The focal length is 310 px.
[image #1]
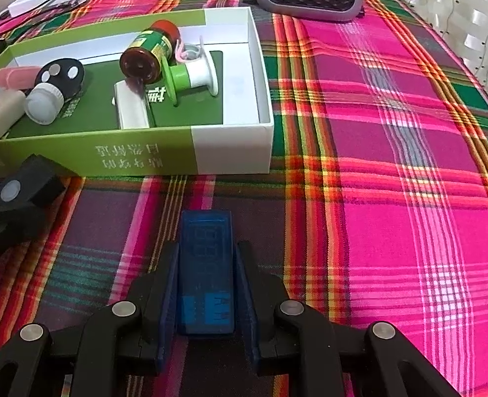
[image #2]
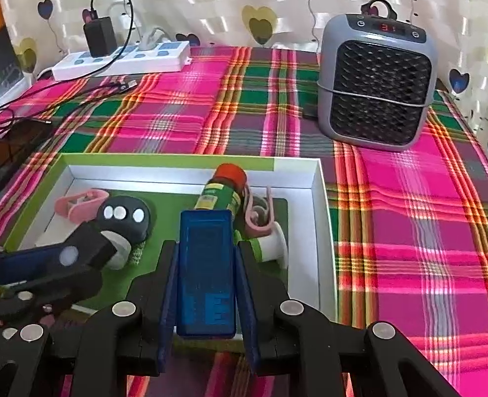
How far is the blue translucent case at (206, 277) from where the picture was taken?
Approx. 109mm
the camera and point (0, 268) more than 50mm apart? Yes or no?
Yes
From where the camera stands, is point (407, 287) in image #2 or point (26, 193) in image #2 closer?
Point (407, 287) in image #2
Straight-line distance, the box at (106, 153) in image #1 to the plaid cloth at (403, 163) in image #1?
Approx. 168mm
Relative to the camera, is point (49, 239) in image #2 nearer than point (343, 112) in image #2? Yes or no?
Yes
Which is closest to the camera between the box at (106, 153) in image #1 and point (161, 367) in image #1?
Point (161, 367) in image #1
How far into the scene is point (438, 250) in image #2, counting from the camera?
Approx. 219mm
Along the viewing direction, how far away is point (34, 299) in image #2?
Approx. 107mm
